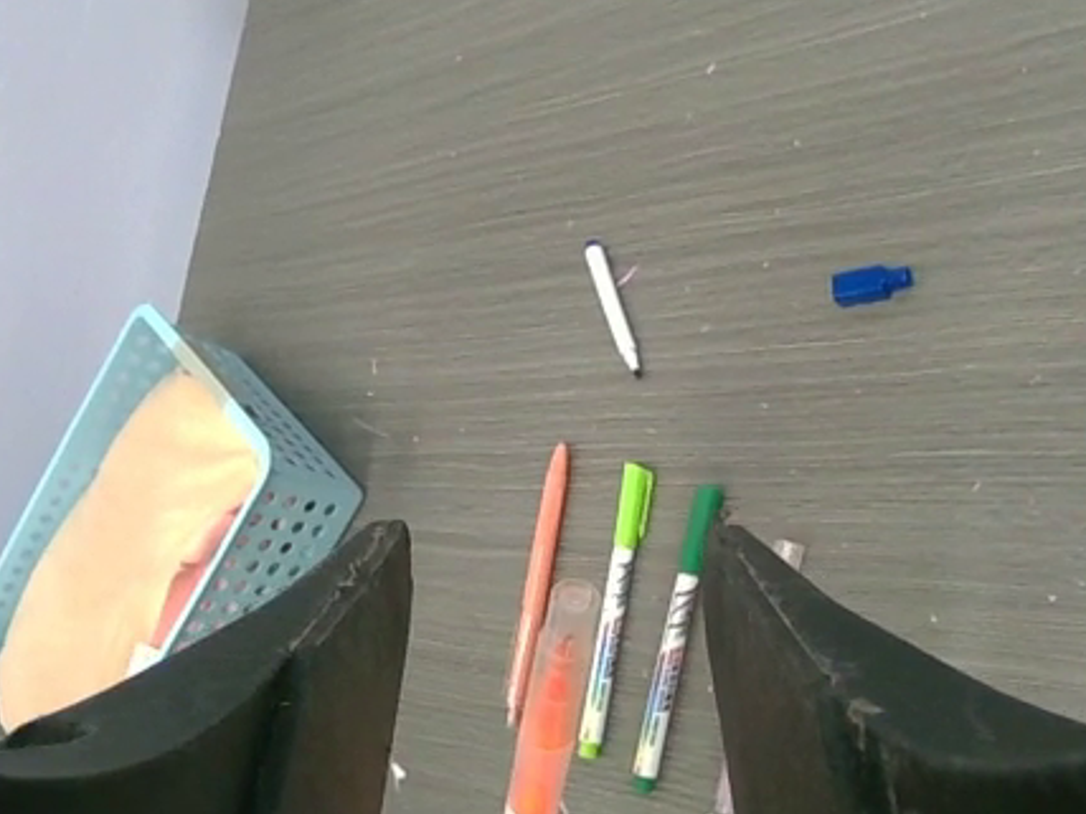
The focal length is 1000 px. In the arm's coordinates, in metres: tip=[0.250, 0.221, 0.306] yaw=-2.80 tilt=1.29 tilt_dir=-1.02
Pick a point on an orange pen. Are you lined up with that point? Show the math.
Orange pen: at (551, 723)
Going straight down, the gripper lands at: (1020, 684)
Gap right in the image: about -0.019 m
Gap up in the image: about -0.025 m
Image right, in the arm's axes = (cos(yaw), sin(yaw)) = (cos(-2.80), sin(-2.80)) = (-0.942, -0.335)
Image up, in the arm's axes = (-sin(yaw), cos(yaw)) = (0.335, -0.942)
Move = gap right * image right + gap up * image up = -0.019 * (-0.942, -0.335) + (-0.025) * (0.335, -0.942) = (0.010, 0.030) m
Goal = tip + move = (0.250, 0.221) + (0.010, 0.030) = (0.260, 0.251) m
Length of the move = sqrt(0.010^2 + 0.030^2) = 0.032 m
Lined up (within 0.02 m)? 0.032 >= 0.02, so no
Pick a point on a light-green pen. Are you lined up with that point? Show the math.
Light-green pen: at (635, 478)
Going straight down, the gripper lands at: (1020, 684)
Gap right in the image: about -0.159 m
Gap up in the image: about 0.106 m
Image right, in the arm's axes = (cos(yaw), sin(yaw)) = (cos(-2.80), sin(-2.80)) = (-0.942, -0.335)
Image up, in the arm's axes = (-sin(yaw), cos(yaw)) = (0.335, -0.942)
Move = gap right * image right + gap up * image up = -0.159 * (-0.942, -0.335) + 0.106 * (0.335, -0.942) = (0.185, -0.047) m
Goal = tip + move = (0.250, 0.221) + (0.185, -0.047) = (0.435, 0.174) m
Length of the move = sqrt(0.185^2 + (-0.047)^2) = 0.191 m
Lined up (within 0.02 m)? 0.191 >= 0.02, so no
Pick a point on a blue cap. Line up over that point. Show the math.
Blue cap: at (871, 282)
Going straight down, the gripper lands at: (1020, 684)
Gap right in the image: about -0.032 m
Gap up in the image: about 0.172 m
Image right, in the arm's axes = (cos(yaw), sin(yaw)) = (cos(-2.80), sin(-2.80)) = (-0.942, -0.335)
Image up, in the arm's axes = (-sin(yaw), cos(yaw)) = (0.335, -0.942)
Move = gap right * image right + gap up * image up = -0.032 * (-0.942, -0.335) + 0.172 * (0.335, -0.942) = (0.088, -0.151) m
Goal = tip + move = (0.250, 0.221) + (0.088, -0.151) = (0.338, 0.070) m
Length of the move = sqrt(0.088^2 + (-0.151)^2) = 0.175 m
Already lined up (within 0.02 m)? 0.175 >= 0.02, so no
